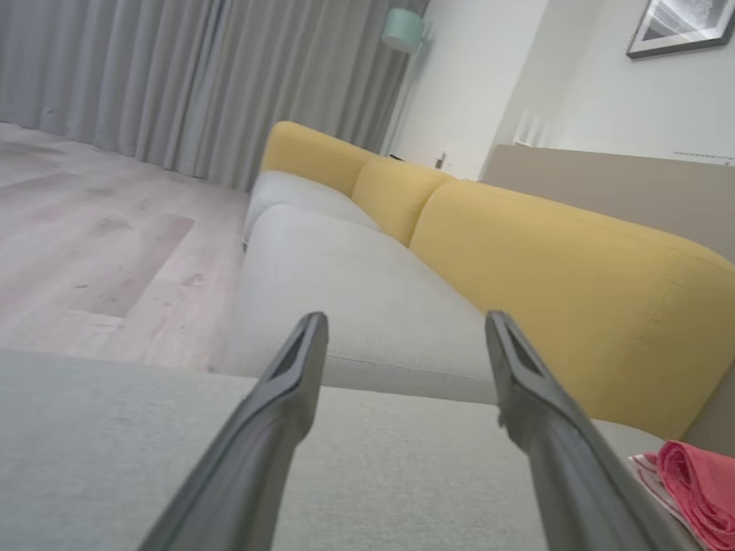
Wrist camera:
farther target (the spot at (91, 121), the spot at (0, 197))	spot at (91, 121)
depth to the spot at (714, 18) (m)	1.2
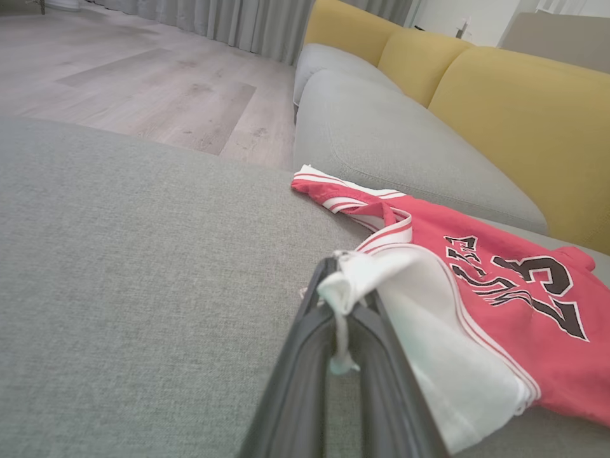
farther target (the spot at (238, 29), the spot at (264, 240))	spot at (238, 29)
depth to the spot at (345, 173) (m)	0.6
